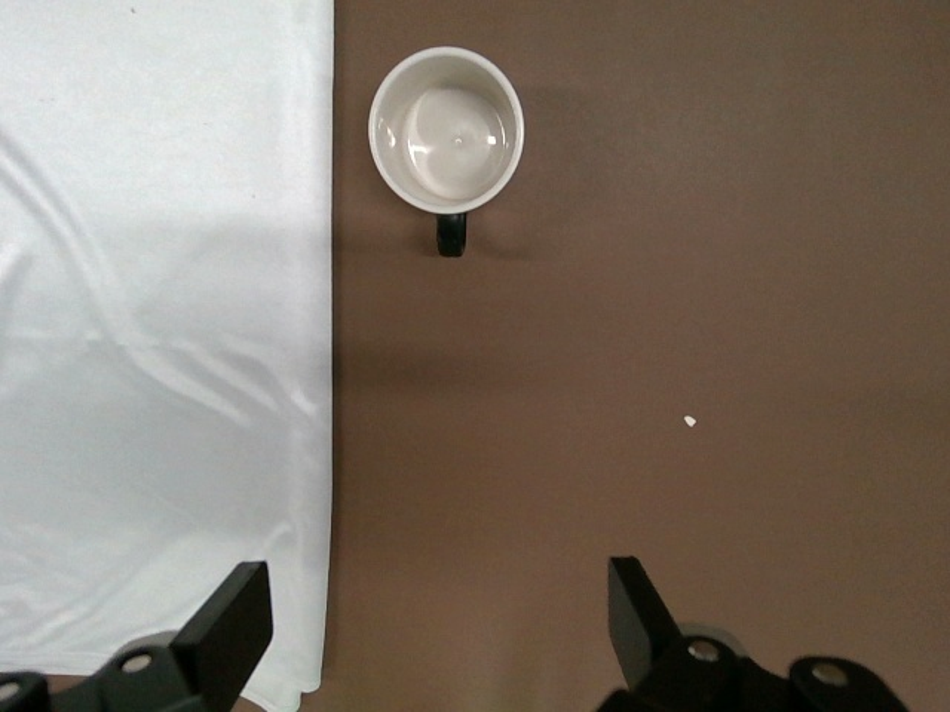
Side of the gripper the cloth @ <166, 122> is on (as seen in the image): left
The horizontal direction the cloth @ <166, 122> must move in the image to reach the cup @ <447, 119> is right.
